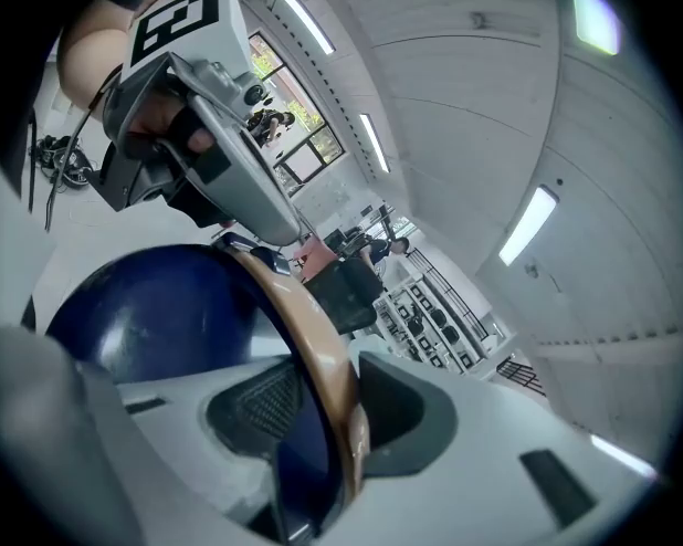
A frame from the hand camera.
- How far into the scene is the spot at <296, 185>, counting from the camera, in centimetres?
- The spot at <296, 185> sits about 409.1 centimetres away.
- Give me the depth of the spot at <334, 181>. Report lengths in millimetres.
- Estimated at 4150 millimetres.
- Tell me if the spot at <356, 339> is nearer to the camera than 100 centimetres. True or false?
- false
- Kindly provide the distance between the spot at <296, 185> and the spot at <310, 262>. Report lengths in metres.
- I get 2.833 metres.
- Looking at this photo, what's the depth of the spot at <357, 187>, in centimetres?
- Close to 450.8 centimetres.
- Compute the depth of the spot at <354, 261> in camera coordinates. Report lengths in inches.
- 42.9 inches.
